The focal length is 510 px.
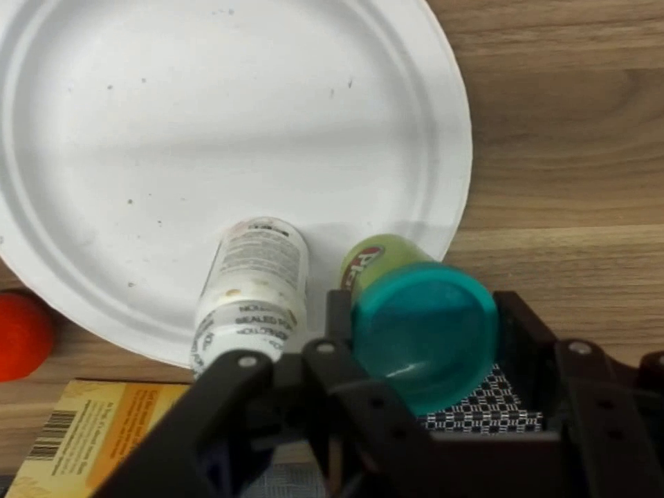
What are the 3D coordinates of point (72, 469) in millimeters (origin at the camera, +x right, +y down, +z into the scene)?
(-127, 108, 247)

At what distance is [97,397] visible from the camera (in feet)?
0.944

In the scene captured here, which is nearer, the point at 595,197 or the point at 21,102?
the point at 21,102

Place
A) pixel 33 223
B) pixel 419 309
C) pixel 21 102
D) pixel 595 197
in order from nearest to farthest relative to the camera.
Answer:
pixel 419 309, pixel 21 102, pixel 33 223, pixel 595 197

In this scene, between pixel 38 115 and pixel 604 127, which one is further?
pixel 604 127

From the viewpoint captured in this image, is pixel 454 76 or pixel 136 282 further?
pixel 136 282

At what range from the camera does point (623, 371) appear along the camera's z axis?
12.4 centimetres

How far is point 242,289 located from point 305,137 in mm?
81

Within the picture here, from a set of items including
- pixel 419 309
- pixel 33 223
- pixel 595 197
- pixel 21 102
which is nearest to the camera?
pixel 419 309

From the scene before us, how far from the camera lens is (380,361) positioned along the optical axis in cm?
16.6

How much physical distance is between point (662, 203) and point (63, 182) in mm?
286

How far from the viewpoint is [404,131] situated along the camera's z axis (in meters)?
0.228

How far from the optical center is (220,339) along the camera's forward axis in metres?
0.177

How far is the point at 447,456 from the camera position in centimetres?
8.3

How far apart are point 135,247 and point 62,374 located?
0.108 meters

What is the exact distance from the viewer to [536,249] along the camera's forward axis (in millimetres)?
266

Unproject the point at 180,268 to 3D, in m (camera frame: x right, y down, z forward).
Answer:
(-0.078, 0.010, 0.261)

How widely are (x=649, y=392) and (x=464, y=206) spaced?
14.8 centimetres

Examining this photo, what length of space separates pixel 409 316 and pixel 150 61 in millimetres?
151

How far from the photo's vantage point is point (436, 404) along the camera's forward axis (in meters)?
0.163

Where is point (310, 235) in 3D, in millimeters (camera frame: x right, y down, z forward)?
(-11, -7, 255)

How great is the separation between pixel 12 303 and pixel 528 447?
0.829 feet

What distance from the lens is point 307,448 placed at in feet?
1.089
